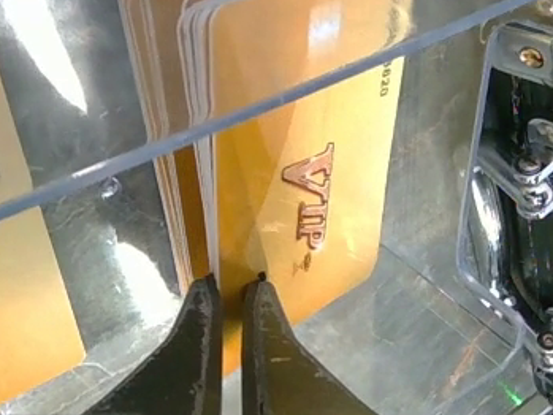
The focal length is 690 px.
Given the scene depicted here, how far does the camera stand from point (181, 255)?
15.5cm

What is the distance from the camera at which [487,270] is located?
0.260 meters

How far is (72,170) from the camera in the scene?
134 millimetres

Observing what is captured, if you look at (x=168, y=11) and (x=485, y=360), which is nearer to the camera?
(x=168, y=11)

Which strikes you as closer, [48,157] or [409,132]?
[48,157]

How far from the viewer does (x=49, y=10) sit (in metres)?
0.120

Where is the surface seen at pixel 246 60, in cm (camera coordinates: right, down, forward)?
(-0.5, -2.5, 11.9)

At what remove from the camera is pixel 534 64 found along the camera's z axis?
6.22 inches

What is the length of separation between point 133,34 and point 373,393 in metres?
0.188

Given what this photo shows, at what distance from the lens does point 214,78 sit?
0.117 m

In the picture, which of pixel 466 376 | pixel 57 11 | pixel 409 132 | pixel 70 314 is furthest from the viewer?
pixel 466 376

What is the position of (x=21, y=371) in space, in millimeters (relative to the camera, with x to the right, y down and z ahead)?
(-59, 38, 154)

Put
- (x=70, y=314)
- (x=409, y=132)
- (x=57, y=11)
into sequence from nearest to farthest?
(x=57, y=11)
(x=70, y=314)
(x=409, y=132)

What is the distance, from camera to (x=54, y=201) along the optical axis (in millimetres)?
140

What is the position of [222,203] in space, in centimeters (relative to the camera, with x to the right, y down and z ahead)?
(-1.0, -0.1, 12.9)

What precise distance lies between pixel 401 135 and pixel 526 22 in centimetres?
5.3

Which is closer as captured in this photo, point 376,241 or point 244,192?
point 244,192

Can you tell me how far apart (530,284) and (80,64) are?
196mm

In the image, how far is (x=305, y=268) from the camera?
157mm

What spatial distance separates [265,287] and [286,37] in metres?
0.048

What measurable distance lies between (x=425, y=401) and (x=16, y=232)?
0.705 ft

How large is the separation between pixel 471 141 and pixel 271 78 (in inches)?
3.90

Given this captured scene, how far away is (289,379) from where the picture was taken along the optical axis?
90mm
